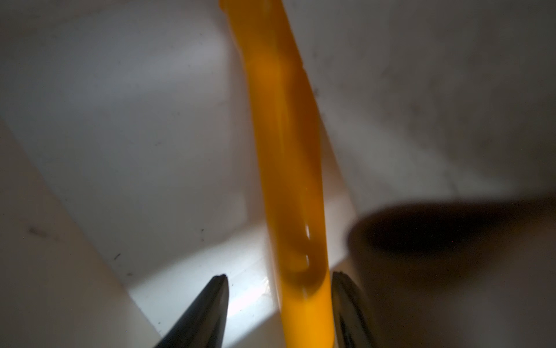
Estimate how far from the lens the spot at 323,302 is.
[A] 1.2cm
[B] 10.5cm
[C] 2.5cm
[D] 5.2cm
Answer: B
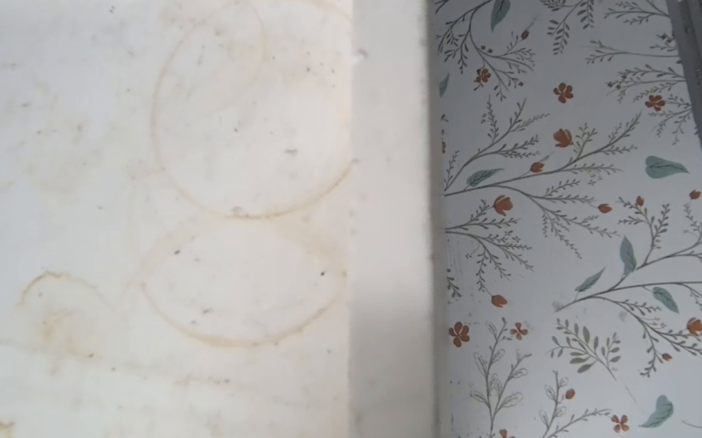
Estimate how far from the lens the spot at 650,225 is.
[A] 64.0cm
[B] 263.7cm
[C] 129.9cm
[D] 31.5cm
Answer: D
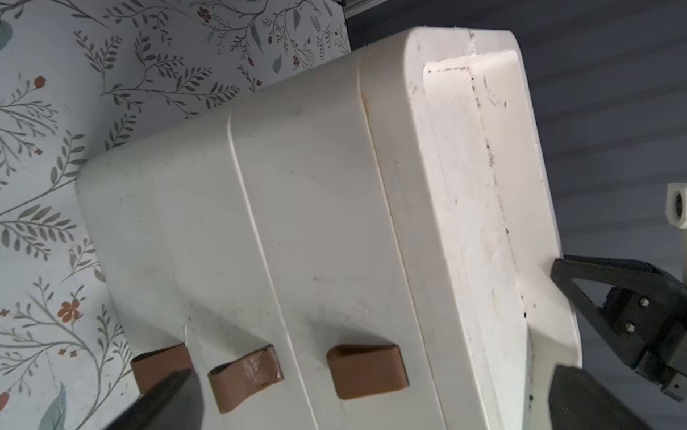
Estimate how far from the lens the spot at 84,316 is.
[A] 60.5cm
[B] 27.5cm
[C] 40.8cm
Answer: B
